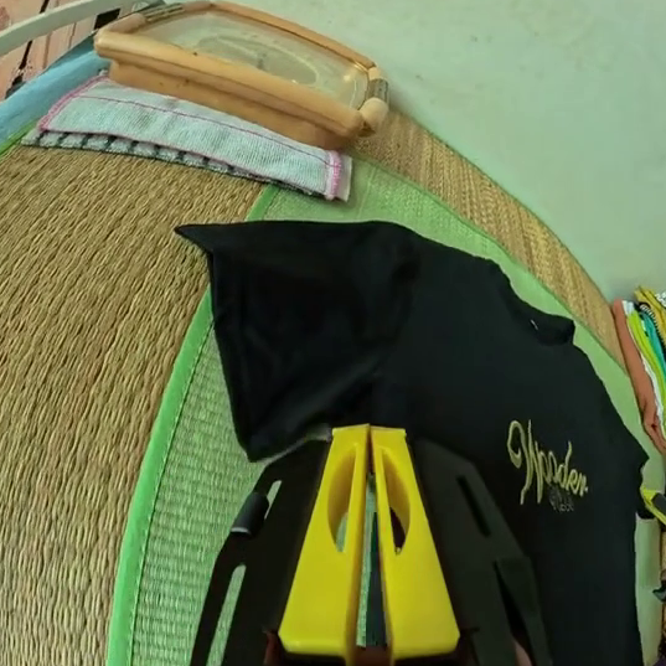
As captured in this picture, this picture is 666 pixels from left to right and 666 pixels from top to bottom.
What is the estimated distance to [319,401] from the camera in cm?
31.8

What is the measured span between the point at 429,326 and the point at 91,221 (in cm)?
41.3

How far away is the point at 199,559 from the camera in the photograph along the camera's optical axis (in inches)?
8.54

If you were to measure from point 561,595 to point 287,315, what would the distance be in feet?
1.812

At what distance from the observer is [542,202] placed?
3.104 feet

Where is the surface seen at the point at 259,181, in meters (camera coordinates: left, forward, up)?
(0.099, 0.461, 0.207)

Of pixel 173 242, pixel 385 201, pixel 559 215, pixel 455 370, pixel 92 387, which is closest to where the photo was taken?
pixel 92 387

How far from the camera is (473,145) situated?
87.4cm

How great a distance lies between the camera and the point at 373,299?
1.396 feet

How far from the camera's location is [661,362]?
83.2 centimetres

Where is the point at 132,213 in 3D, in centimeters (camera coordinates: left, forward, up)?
(21.5, 34.8, 14.2)

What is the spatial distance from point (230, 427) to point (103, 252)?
21.9 cm

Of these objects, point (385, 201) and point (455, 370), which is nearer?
point (455, 370)

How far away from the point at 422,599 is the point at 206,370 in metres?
0.280

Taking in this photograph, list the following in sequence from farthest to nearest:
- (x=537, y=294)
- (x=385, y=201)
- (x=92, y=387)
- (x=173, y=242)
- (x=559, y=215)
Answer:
(x=559, y=215), (x=537, y=294), (x=385, y=201), (x=173, y=242), (x=92, y=387)

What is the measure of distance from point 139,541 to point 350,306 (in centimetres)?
31.1

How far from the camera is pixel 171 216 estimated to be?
1.209ft

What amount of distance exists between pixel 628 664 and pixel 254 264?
96.3 cm

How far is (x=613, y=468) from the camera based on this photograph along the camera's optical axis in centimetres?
56.7

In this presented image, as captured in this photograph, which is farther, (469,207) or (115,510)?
(469,207)

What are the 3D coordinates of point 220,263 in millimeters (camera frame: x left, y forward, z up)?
(109, 340, 71)

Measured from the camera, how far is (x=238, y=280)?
34.4cm

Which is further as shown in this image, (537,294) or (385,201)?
(537,294)
